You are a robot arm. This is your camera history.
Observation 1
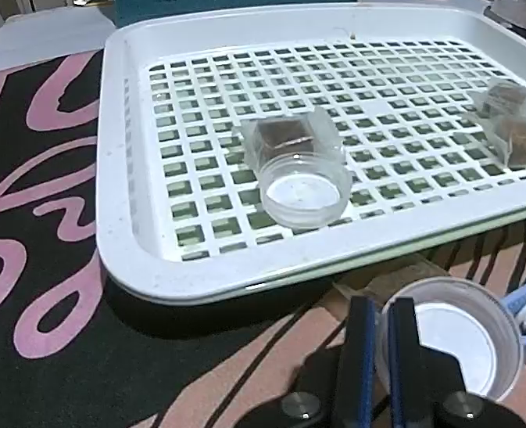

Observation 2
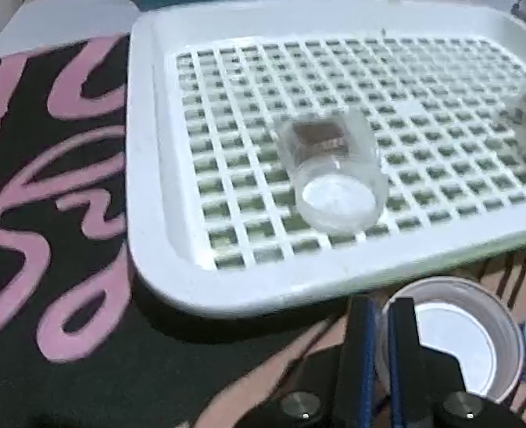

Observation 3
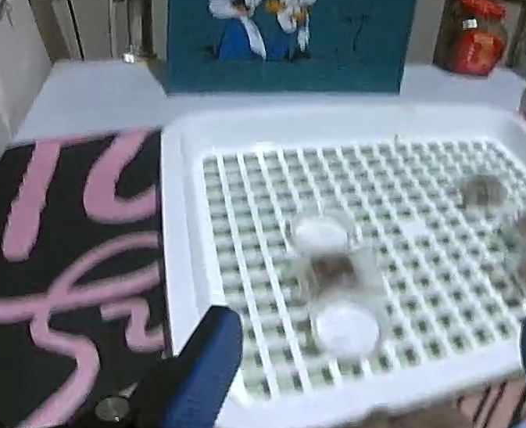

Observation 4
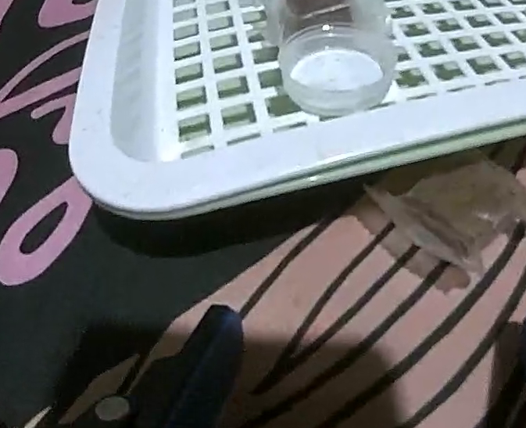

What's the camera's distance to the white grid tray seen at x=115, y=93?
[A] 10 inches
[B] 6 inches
B
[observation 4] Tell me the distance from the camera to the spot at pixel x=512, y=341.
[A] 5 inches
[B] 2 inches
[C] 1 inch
A
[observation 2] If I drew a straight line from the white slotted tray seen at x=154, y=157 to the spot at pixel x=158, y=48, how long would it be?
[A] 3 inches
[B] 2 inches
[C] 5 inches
C
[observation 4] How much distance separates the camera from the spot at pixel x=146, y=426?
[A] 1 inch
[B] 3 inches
B
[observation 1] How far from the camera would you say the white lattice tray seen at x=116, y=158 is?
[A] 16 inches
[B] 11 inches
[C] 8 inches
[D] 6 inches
C
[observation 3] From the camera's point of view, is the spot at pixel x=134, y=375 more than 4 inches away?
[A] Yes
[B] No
A
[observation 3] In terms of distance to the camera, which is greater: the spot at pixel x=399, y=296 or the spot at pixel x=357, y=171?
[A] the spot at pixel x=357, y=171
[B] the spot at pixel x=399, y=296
A
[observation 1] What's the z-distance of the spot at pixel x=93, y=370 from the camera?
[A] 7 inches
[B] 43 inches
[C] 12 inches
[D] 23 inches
A
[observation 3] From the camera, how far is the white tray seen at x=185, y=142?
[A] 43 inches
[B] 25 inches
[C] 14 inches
C
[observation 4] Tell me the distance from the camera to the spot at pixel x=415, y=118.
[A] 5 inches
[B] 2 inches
A
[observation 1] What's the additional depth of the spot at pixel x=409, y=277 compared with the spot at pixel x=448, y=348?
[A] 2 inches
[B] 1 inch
A
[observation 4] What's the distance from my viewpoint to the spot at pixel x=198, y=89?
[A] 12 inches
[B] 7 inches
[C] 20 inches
B
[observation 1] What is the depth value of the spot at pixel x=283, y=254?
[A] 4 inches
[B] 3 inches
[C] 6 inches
C
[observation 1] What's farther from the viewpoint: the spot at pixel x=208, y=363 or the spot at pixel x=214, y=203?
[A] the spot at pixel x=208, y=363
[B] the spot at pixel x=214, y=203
B
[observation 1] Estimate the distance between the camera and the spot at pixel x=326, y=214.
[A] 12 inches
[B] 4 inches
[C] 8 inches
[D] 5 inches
C
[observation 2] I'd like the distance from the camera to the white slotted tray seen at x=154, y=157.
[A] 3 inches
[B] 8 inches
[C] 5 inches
B
